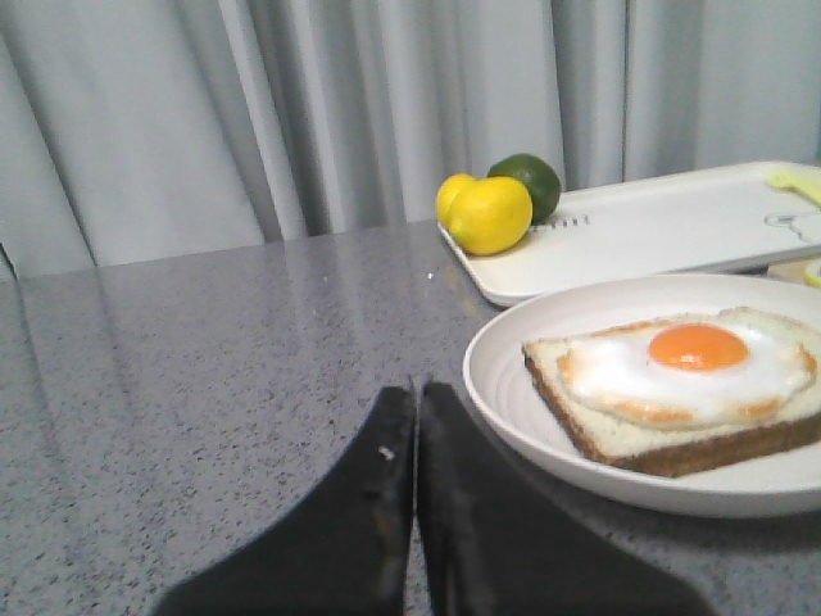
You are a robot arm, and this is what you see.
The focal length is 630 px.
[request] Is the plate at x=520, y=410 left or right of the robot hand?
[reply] Right.
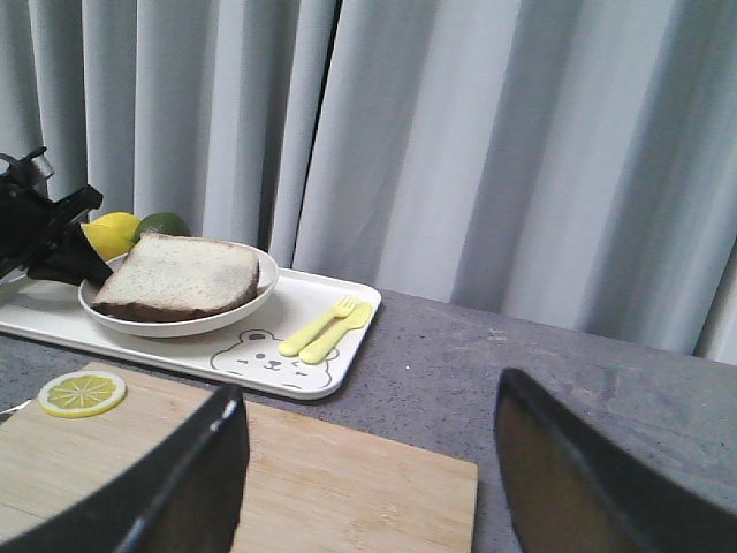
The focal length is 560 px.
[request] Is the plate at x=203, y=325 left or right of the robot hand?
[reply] Left.
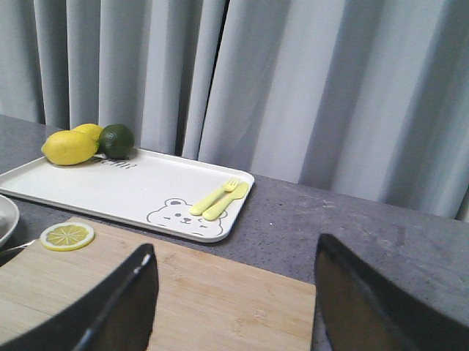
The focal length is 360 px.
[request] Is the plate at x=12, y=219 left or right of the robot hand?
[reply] Left.
